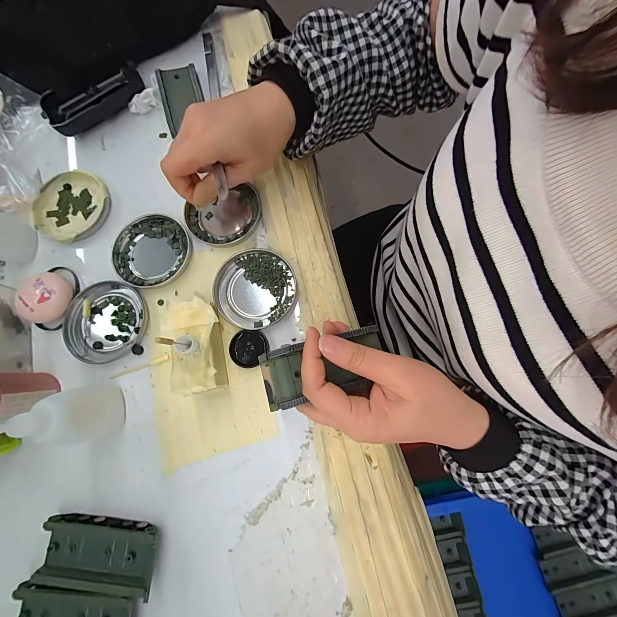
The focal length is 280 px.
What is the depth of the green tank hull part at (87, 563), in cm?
23.0
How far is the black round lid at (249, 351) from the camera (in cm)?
26.7
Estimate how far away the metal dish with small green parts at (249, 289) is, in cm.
27.8
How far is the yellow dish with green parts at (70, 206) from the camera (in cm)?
30.6
